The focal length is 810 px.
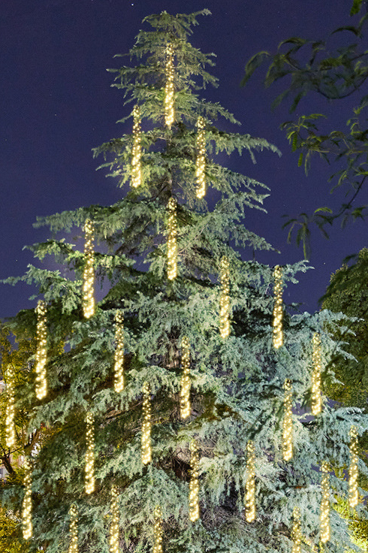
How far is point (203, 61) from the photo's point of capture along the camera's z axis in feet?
61.3

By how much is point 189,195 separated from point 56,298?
13.5 ft

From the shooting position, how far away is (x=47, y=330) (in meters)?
17.2

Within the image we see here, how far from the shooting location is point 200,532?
49.9 feet

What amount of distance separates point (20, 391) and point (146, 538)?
4.04 meters

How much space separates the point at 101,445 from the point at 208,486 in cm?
244

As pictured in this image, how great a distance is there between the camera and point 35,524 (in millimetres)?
16304

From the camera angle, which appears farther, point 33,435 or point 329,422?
point 33,435

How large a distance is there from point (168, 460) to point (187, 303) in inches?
137

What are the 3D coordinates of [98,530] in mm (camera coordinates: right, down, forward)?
(-1661, 4911, 15424)

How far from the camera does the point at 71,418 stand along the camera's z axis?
17.8 m

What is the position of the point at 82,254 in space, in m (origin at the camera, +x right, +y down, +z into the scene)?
(-2.17, -0.47, 17.49)

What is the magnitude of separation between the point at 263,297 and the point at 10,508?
696 centimetres

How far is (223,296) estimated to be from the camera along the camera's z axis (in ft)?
49.9

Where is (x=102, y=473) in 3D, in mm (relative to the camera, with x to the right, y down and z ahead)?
(-1586, 3836, 15602)

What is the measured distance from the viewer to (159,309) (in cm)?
1647

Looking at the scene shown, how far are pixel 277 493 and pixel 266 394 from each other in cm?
194

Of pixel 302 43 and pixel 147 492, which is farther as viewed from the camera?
pixel 147 492

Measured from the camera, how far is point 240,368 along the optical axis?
17.0 metres

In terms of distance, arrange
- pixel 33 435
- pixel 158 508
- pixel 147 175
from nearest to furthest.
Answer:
pixel 158 508 → pixel 147 175 → pixel 33 435

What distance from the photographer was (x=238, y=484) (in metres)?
15.5

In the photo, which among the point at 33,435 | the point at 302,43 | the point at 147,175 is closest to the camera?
the point at 302,43

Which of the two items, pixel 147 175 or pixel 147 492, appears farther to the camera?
pixel 147 175
